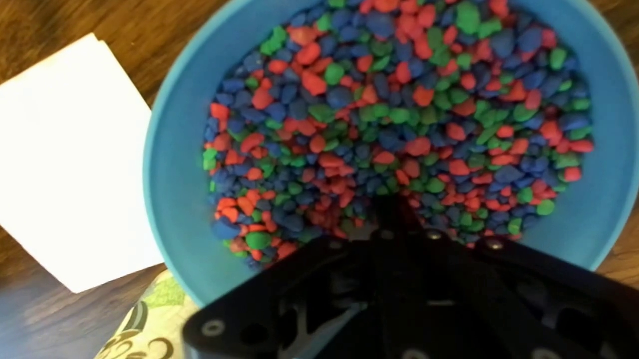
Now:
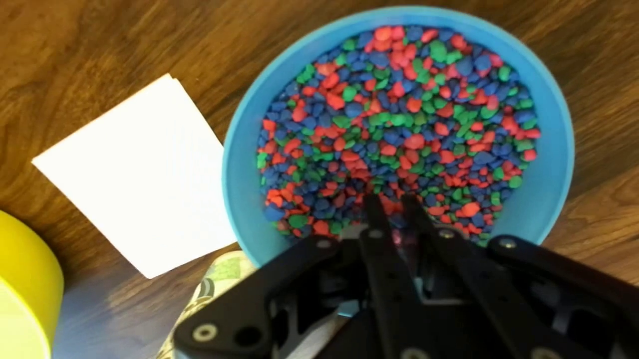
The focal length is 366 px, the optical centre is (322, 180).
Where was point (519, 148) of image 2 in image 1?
[559, 164]
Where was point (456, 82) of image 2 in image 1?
[486, 67]
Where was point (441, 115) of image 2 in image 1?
[458, 113]
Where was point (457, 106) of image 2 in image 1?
[480, 102]
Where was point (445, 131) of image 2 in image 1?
[461, 136]
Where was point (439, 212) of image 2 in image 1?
hidden
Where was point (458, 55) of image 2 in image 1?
[496, 25]
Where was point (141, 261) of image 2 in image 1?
[65, 272]
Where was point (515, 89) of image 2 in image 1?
[568, 83]
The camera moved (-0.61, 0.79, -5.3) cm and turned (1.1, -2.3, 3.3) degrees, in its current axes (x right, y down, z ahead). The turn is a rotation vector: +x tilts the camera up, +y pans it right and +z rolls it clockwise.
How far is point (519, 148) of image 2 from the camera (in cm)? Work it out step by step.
Same point in image 1: (559, 164)
Lens distortion: small
Corrected for the turn = (559, 164) rotated by (-1.1, 2.3, -3.3) degrees = (579, 156)
Shift in x = 579 − 519 = 60 px
Pixels from centre = 579 − 322 = 257 px
Depth = (focal length × move right − pixels from centre × move ahead) / shift = (366 × (-0.61) − 257 × (-5.3)) / 60 = (-223.26 − (-1362.1)) / 60 = 1138.84 / 60 = 19.0 cm
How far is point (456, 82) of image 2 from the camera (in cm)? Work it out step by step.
Same point in image 1: (486, 67)
Lens distortion: small
Corrected for the turn = (486, 67) rotated by (-1.1, 2.3, -3.3) degrees = (496, 63)
Shift in x = 496 − 456 = 40 px
Pixels from centre = 496 − 322 = 174 px
Depth = (focal length × move right − pixels from centre × move ahead) / shift = (366 × (-0.61) − 174 × (-5.3)) / 40 = (-223.26 − (-922.2)) / 40 = 698.94 / 40 = 17.5 cm
